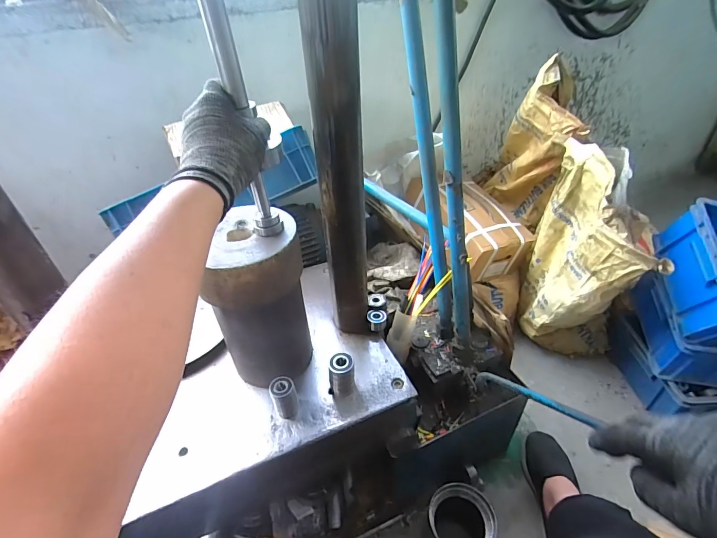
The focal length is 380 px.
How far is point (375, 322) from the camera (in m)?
0.682
